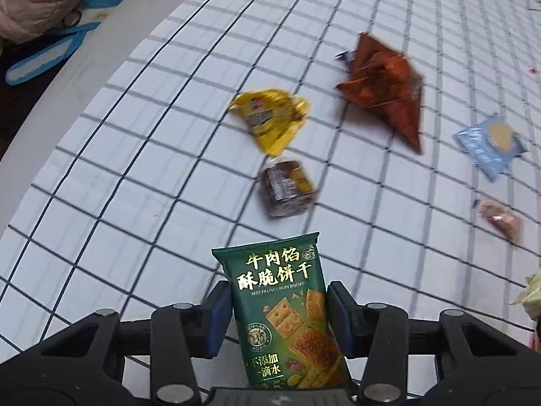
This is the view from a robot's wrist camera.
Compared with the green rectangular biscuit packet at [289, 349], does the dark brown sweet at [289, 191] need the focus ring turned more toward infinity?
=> yes
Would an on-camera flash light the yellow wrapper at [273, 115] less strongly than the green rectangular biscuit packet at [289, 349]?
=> yes
